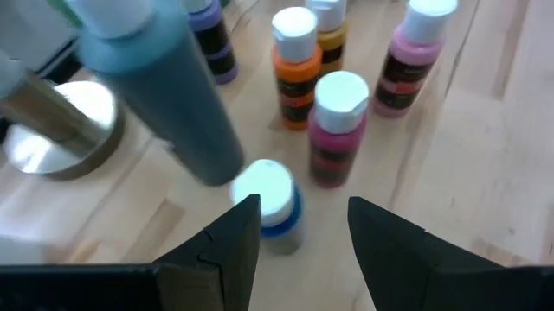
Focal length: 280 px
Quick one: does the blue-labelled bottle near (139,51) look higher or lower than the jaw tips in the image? higher
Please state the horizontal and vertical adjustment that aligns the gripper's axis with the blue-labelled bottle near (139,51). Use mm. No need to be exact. left by 67, up by 58
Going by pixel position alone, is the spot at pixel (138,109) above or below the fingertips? above
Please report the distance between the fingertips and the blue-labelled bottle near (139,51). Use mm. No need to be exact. 91
